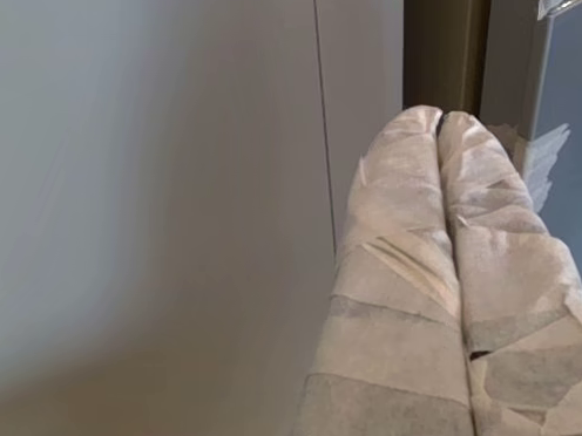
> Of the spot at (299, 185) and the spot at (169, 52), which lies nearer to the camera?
spot at (169, 52)
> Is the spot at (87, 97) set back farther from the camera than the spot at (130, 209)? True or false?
false
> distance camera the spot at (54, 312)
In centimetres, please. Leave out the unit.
46.2
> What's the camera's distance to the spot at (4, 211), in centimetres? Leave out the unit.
39.8
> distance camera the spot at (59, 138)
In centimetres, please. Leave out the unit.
38.9
